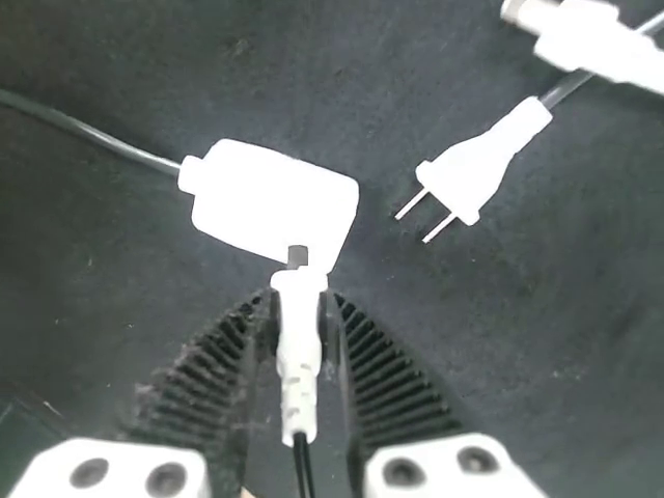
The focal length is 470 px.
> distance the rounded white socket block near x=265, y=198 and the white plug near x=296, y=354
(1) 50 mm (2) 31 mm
1
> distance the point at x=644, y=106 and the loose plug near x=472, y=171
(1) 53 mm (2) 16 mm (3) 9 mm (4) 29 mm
1
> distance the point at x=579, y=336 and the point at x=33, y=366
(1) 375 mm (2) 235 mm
2
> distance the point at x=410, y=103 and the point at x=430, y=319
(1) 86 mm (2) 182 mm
1
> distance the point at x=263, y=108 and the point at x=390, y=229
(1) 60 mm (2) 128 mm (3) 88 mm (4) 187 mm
1
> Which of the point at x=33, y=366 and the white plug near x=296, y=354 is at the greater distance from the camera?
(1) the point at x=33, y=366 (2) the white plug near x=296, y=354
1
